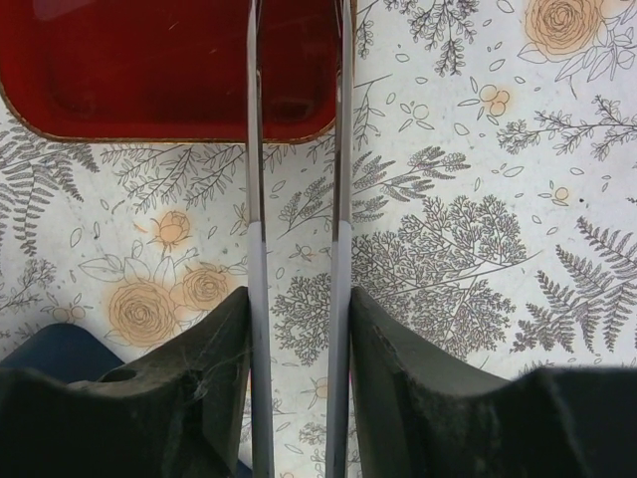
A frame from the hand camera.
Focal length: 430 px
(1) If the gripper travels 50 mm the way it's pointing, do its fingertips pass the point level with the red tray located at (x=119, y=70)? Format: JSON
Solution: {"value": false}
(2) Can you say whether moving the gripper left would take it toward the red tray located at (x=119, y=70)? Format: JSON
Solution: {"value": true}
